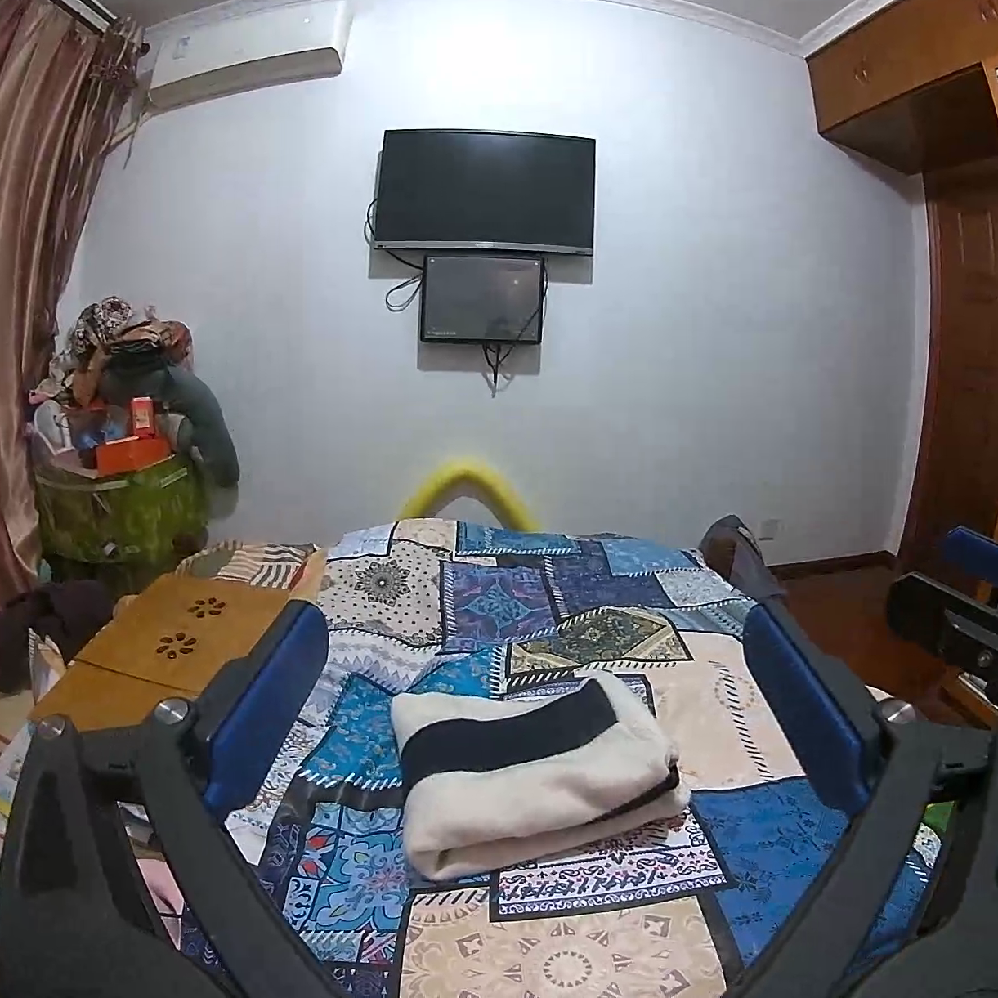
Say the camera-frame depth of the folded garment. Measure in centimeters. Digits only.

32.5

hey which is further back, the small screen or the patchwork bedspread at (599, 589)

small screen

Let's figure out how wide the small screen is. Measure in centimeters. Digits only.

38.9

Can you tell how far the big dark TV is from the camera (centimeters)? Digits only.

147.3

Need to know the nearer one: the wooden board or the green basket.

wooden board

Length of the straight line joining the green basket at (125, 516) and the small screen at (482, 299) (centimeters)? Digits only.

133.2

